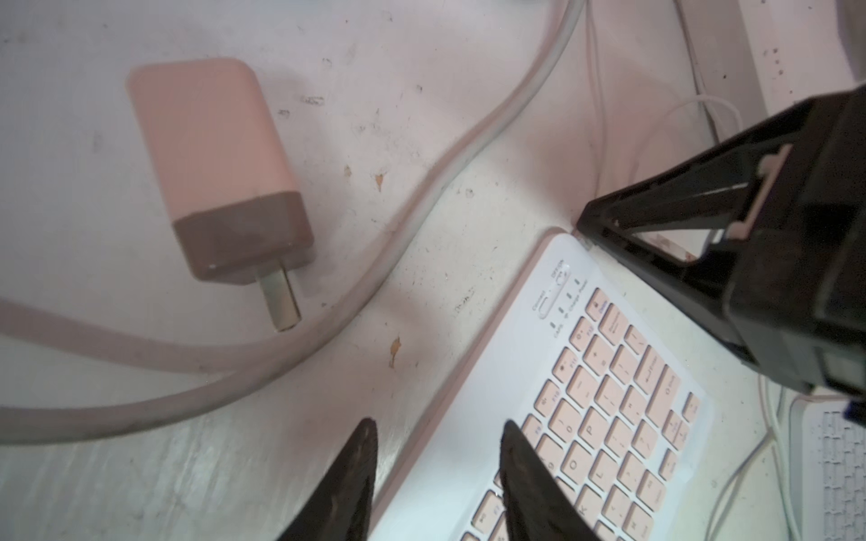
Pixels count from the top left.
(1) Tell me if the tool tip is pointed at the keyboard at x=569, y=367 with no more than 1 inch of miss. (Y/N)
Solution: N.
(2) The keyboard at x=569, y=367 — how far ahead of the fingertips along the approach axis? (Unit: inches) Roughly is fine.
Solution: About 2 inches.
